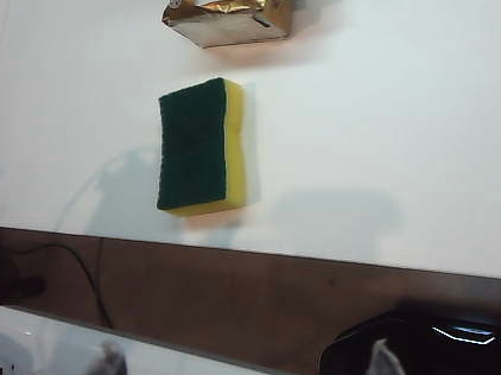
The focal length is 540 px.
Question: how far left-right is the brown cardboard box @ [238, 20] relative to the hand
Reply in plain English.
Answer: 48 mm left to line up with the brown cardboard box @ [238, 20].

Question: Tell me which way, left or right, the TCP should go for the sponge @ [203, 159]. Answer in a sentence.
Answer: I'd say left.

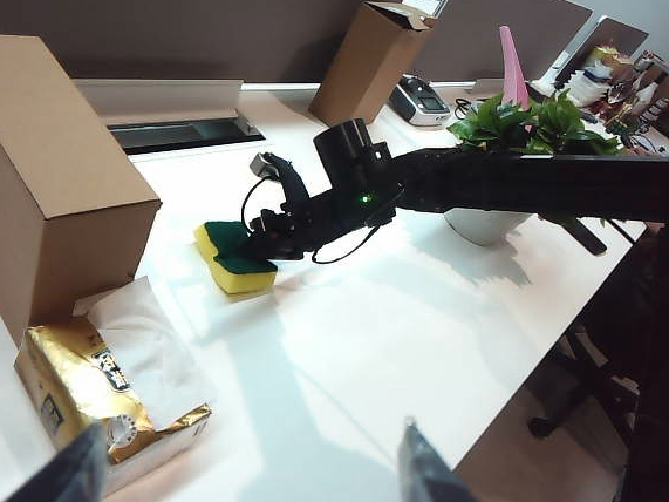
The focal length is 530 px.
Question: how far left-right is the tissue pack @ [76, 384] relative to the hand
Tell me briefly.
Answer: 166 mm left to line up with the tissue pack @ [76, 384].

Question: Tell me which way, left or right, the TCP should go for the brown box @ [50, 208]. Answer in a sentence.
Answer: I'd say left.

